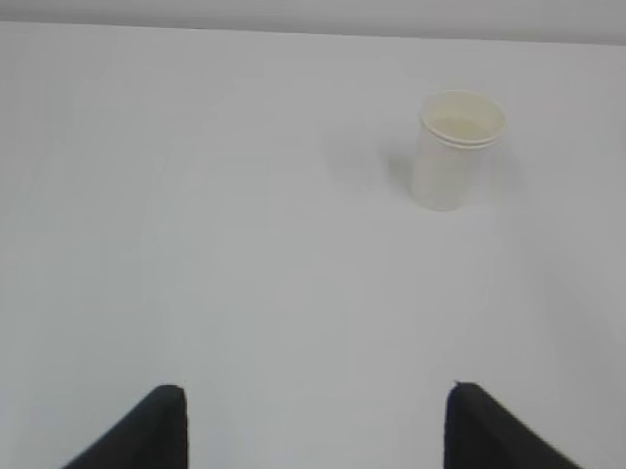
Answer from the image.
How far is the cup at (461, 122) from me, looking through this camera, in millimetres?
Looks like 524 millimetres.
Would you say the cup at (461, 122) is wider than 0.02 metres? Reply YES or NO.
YES
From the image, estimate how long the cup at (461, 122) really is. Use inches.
Around 4.0 inches long.
